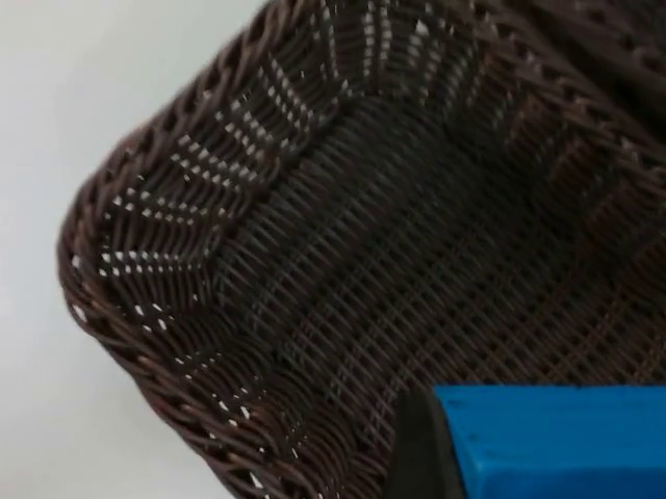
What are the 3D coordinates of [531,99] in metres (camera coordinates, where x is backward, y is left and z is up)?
(-0.238, -0.074, 0.063)

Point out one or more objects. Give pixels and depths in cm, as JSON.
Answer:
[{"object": "blue cube", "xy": [562, 442], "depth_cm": 9.5}]

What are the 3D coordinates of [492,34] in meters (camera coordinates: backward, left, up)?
(-0.235, -0.059, 0.086)

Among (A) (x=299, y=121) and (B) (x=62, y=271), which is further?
(A) (x=299, y=121)

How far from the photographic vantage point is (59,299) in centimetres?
29.5

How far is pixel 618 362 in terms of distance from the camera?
10.32 inches

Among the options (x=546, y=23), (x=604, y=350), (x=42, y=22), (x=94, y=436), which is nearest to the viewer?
(x=546, y=23)

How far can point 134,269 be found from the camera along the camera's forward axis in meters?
0.25

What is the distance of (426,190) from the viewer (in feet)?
0.91

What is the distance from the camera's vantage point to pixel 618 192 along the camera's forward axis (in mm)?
236

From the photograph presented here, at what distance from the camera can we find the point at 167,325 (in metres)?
0.25

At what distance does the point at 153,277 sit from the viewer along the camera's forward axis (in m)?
0.26

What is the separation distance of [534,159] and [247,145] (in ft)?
0.38

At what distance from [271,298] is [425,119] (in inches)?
4.10

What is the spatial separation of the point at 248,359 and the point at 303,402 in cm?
2.9

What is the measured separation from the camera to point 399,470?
0.289ft

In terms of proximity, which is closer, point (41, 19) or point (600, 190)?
point (600, 190)

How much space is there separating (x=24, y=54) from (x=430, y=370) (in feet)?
0.80
